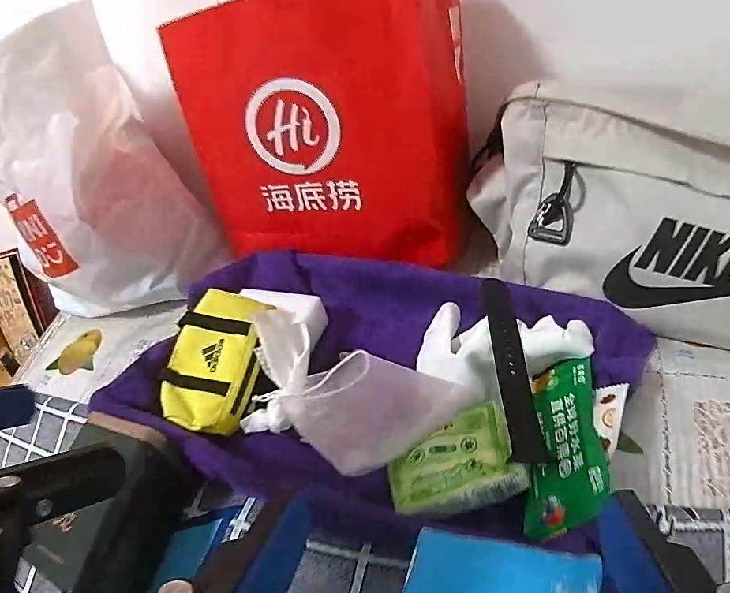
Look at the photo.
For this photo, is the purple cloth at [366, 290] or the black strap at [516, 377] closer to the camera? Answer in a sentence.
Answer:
It's the black strap.
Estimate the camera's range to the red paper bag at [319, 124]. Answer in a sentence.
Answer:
I'd estimate 14.4 inches.
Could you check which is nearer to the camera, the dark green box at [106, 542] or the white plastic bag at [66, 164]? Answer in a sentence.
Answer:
It looks like the dark green box is nearer.
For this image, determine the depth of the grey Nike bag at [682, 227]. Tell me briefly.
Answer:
About 11.4 inches from the camera.
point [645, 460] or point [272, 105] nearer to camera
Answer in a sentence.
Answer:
Point [645, 460] is closer.
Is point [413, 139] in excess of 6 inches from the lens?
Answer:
Yes
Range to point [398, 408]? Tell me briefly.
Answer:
Roughly 11.5 inches.
